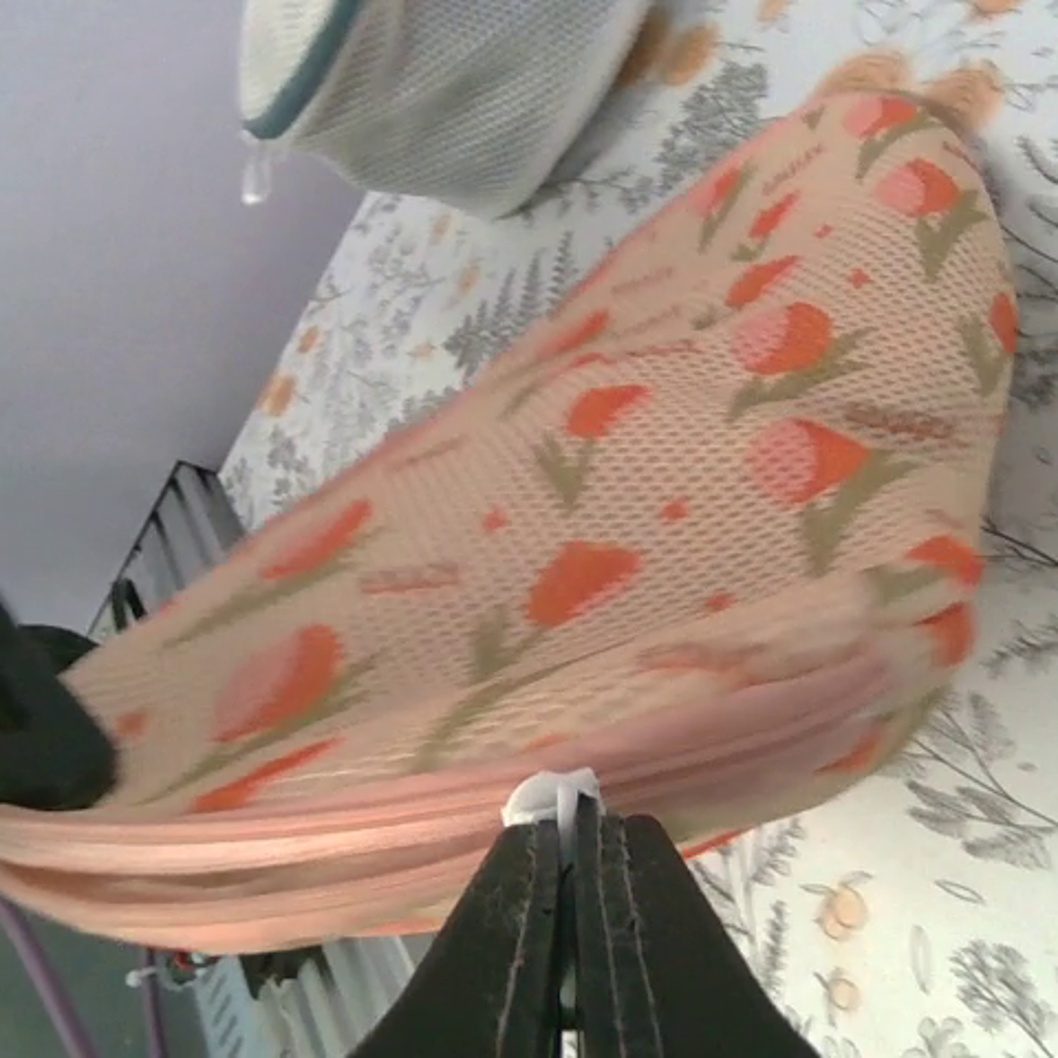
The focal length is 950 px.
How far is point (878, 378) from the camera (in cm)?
20.5
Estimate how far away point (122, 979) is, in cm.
50.3
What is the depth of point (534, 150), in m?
0.41
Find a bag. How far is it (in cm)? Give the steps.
Location: (437, 93)
Edges: (243, 109), (594, 109)
Size in the image = 594 − 243 = 351 px
Actual size ≈ 15.1 cm
Distance = focal length × actual size ÷ size in the image = 950 × 15.1 ÷ 351 = 40.9 cm
